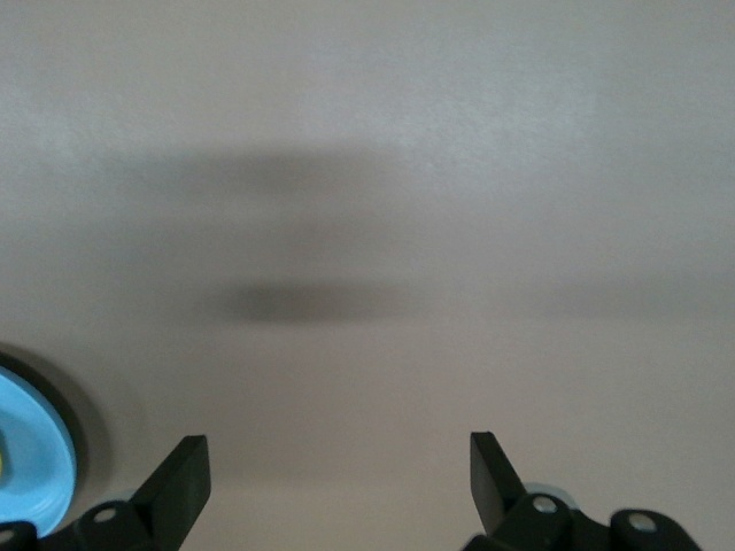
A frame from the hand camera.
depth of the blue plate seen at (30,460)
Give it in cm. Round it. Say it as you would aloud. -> thirty-nine centimetres
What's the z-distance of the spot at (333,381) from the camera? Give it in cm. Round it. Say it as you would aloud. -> thirty-seven centimetres
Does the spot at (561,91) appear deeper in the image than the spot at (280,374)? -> no
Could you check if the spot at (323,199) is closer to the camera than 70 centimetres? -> yes
